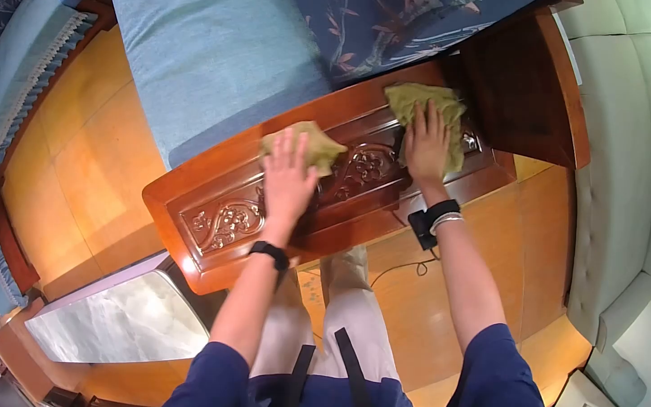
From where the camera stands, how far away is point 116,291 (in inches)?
30.87

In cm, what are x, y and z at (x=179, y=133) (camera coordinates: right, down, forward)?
(-38.5, -19.1, 64.9)

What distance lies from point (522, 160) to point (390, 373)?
121.4 centimetres

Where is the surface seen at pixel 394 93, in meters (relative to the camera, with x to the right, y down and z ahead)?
(0.126, -0.198, 0.461)

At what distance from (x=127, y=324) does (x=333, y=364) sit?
872 mm

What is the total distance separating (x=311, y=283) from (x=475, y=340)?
1096 millimetres

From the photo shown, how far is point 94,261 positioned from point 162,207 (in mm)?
1377

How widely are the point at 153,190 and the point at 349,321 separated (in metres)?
0.58

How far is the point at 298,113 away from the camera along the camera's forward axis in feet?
1.63

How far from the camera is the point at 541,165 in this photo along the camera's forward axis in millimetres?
1143

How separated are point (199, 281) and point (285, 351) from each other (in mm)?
266

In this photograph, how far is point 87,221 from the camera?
120.5 cm

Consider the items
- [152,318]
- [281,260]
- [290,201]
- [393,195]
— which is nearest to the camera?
[281,260]

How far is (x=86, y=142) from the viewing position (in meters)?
1.06

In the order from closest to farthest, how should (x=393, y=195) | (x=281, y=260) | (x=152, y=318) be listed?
(x=281, y=260) < (x=393, y=195) < (x=152, y=318)

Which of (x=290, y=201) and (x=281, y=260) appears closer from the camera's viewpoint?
(x=281, y=260)

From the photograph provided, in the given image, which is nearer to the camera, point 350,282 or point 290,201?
point 290,201

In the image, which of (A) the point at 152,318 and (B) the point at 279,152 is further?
(A) the point at 152,318

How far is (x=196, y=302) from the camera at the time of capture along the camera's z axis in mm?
821

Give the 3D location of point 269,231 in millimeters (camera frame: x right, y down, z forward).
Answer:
(-90, 45, 439)

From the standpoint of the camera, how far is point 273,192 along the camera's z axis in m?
0.48

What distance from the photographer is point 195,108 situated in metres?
0.64

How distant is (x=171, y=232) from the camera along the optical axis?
1.833 ft
